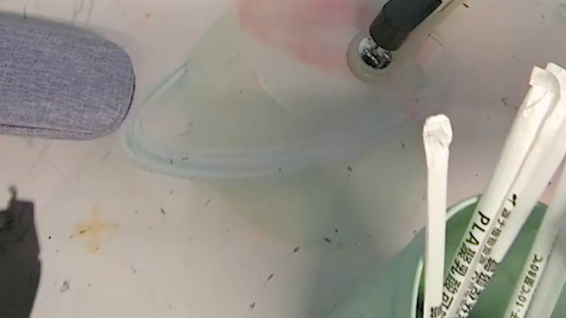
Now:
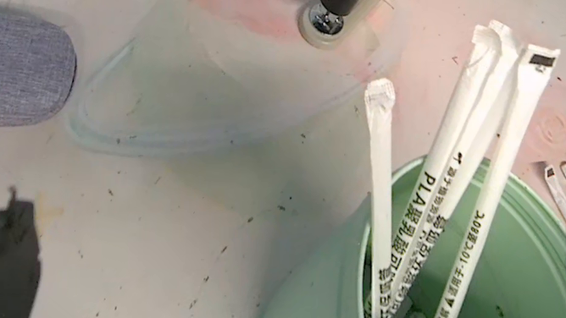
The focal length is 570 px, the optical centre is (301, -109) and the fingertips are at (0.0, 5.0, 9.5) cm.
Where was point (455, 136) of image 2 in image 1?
[510, 177]
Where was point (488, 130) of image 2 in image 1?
[543, 174]
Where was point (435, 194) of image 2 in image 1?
[489, 235]
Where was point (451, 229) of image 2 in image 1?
[502, 272]
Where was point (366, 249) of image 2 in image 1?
[419, 287]
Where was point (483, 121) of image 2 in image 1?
[537, 164]
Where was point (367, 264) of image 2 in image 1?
[419, 301]
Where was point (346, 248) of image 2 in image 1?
[398, 284]
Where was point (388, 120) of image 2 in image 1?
[445, 156]
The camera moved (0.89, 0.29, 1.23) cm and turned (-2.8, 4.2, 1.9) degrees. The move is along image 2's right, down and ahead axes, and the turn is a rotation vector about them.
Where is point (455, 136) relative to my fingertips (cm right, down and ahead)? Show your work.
Same point in image 1: (510, 177)
Lens distortion: small
With the camera's turn undone = (510, 177) rotated by (2.8, -4.2, -1.9) degrees = (468, 131)
Parallax in x = 468 - 455 = 13 px
Pixels from centre = 468 - 301 = 167 px
Depth = (focal length · move right - pixels from centre · move ahead) / parallax = (570 · 0.89 - 167 · 1.23) / 13 = (507.3 - 205.41) / 13 = 301.89 / 13 = 23.2 cm
Right of the camera ≈ 6.3 cm
Down from the camera ≈ 9.3 cm
From the fingertips = (right, down, depth) - fingertips = (6.3, 9.3, 23.2) - (0.0, 5.0, 9.5) = (6.3, 4.3, 13.7) cm
Between the fingers? no
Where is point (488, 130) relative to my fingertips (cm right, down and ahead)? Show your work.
Same point in image 1: (543, 174)
Lens distortion: small
With the camera's turn undone = (543, 174) rotated by (2.8, -4.2, -1.9) degrees = (499, 126)
Parallax in x = 499 - 488 = 11 px
Pixels from centre = 499 - 301 = 198 px
Depth = (focal length · move right - pixels from centre · move ahead) / parallax = (570 · 0.89 - 198 · 1.23) / 11 = (507.3 - 243.54) / 11 = 263.76 / 11 = 24.0 cm
Right of the camera ≈ 7.9 cm
Down from the camera ≈ 9.4 cm
From the fingertips = (right, down, depth) - fingertips = (7.9, 9.4, 24.0) - (0.0, 5.0, 9.5) = (7.9, 4.4, 14.5) cm
Between the fingers? no
